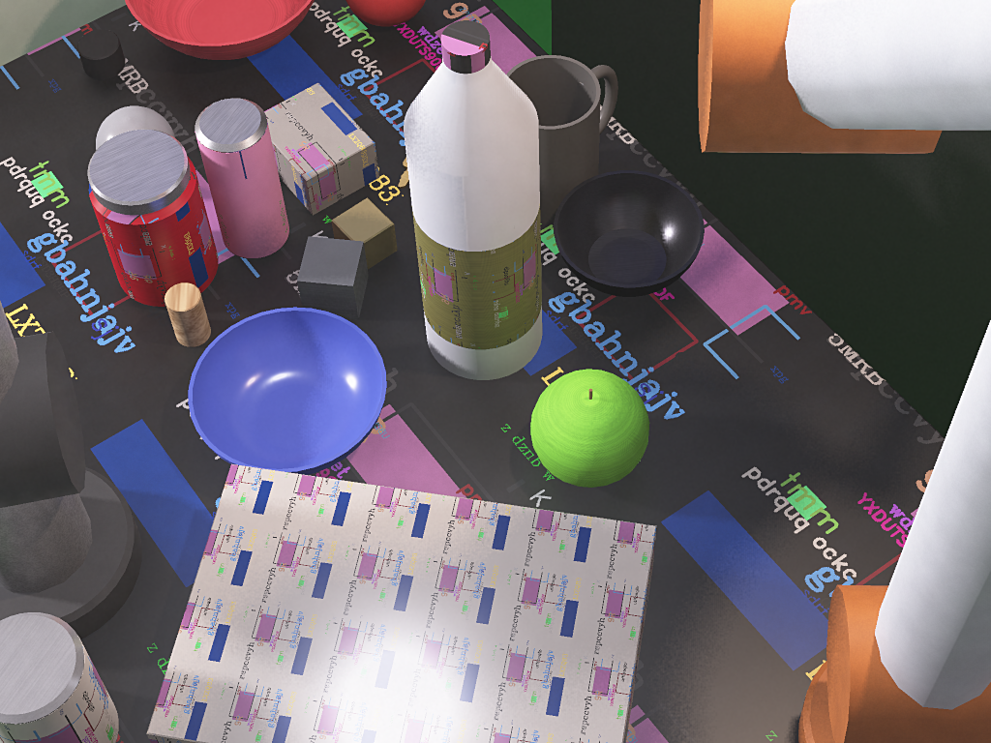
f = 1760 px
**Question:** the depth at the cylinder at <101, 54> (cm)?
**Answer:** 148 cm

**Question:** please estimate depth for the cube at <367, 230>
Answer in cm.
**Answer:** 135 cm

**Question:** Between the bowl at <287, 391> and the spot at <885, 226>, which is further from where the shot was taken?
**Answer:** the spot at <885, 226>

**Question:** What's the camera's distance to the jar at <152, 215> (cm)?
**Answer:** 127 cm

